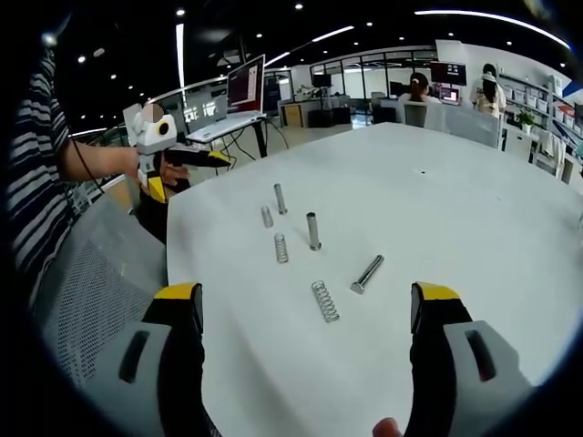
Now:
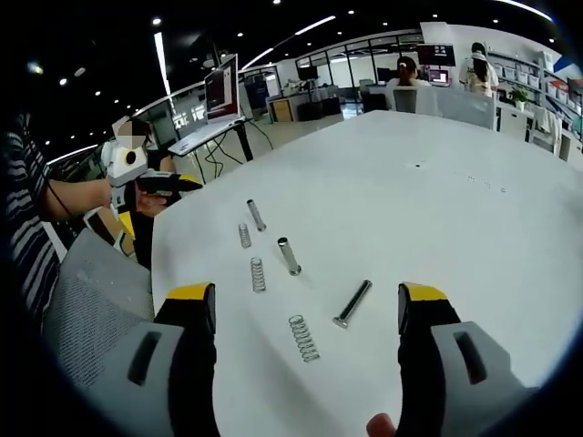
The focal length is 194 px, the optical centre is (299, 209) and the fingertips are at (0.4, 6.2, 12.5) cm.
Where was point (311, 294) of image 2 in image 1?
[330, 265]
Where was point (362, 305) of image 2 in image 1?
[376, 276]
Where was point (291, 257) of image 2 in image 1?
[316, 232]
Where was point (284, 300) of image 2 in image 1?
[306, 270]
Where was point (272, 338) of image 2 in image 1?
[295, 301]
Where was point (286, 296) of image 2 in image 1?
[308, 266]
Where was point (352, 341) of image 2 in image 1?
[367, 305]
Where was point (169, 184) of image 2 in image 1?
[197, 159]
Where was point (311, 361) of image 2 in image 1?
[331, 322]
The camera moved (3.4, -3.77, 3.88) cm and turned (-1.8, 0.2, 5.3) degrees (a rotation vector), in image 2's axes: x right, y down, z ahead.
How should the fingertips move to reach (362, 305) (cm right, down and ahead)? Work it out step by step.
Same point in image 1: (376, 276)
Lens distortion: too large to triangulate
Depth by eye ≈ 18.6 cm
Right of the camera ≈ 6.9 cm
Down from the camera ≈ 10.6 cm
Offset = (right, down, depth) - fingertips = (6.9, 10.6, 18.6) - (0.4, 6.2, 12.5) = (6.5, 4.4, 6.1) cm
Would the fingertips close on that exact spot? no
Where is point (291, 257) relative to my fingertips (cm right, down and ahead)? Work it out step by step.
Same point in image 1: (316, 232)
Lens distortion: small
Without the rotation = (316, 232) rotated by (1.8, -0.2, -5.3) degrees = (317, 224)
Parallax in y = 224 - 257 = -33 px
Pixels from centre = 224 - 209 = 15 px
Depth = (focal length × move down - pixels from centre × move ahead) / parallax = (194 × (-3.77) - 15 × 3.88) / (-33) = (-731.38 - 58.2) / (-33) = -789.58 / (-33) = 23.9 cm
Right of the camera = (x - centre x) × depth / focal length = (291 - 299) × 23.9 / 194 = -1.0 cm
Down from the camera = (y - centre y) × depth / focal length = (257 - 209) × 23.9 / 194 = 5.9 cm
Offset = (right, down, depth) - fingertips = (-1.0, 5.9, 23.9) - (0.4, 6.2, 12.5) = (-1.4, -0.3, 11.4) cm
Would the fingertips close on that exact spot? no
